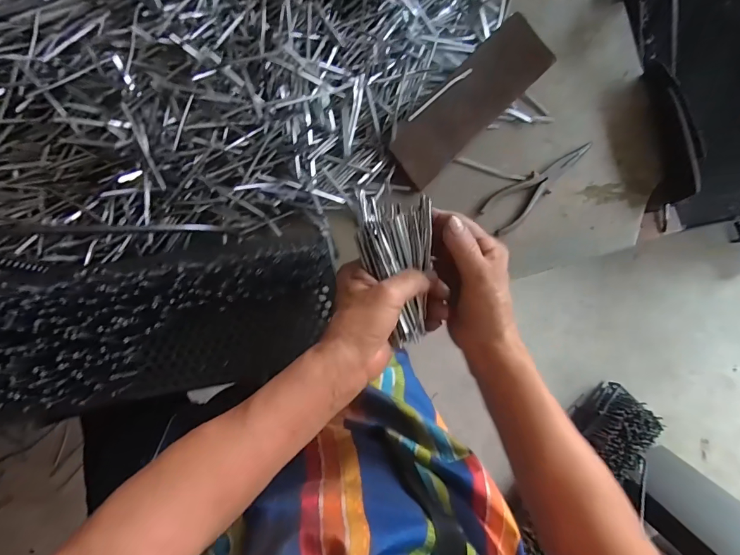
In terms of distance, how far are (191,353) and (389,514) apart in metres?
0.245

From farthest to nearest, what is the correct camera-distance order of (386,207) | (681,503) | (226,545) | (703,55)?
(681,503) > (703,55) > (386,207) > (226,545)

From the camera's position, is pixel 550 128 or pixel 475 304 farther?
pixel 550 128

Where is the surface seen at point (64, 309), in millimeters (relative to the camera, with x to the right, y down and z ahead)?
(-274, 29, 362)

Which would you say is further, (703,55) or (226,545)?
(703,55)

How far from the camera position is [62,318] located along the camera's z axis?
1.184 ft

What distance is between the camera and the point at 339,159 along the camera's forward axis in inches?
20.42

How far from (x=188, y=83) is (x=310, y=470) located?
17.10 inches

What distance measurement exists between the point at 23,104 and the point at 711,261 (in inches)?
58.60

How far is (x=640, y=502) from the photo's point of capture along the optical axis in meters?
0.867

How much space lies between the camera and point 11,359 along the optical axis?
1.149 feet

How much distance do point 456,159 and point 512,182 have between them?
0.082 m

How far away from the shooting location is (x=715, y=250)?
3.643ft

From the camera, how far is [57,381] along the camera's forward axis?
352 mm

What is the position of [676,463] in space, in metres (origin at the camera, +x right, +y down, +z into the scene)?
(0.730, 0.443, 0.962)

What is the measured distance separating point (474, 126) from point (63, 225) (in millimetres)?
513

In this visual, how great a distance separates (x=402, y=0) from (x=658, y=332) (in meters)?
1.111

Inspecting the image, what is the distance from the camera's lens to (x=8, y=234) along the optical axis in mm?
462

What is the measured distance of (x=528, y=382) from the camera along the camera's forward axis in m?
0.325

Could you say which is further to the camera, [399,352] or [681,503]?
[681,503]

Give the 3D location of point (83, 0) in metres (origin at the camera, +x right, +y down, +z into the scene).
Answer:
(-0.344, -0.332, 0.489)

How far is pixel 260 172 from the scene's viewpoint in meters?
0.484

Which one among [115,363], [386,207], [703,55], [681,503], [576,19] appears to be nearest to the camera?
[115,363]
